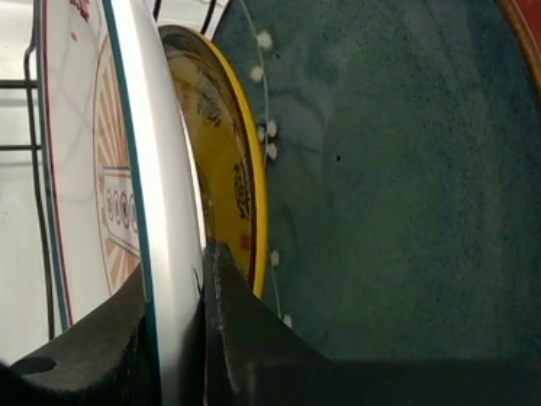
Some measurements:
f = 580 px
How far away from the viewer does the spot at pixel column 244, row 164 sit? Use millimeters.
Around 176 millimeters.

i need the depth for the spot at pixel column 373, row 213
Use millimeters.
Around 189 millimeters.

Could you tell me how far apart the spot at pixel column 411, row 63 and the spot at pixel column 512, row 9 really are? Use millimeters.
Around 37 millimeters.

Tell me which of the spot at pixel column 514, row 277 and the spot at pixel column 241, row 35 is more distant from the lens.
The spot at pixel column 241, row 35.

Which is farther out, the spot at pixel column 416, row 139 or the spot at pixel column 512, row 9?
The spot at pixel column 416, row 139.

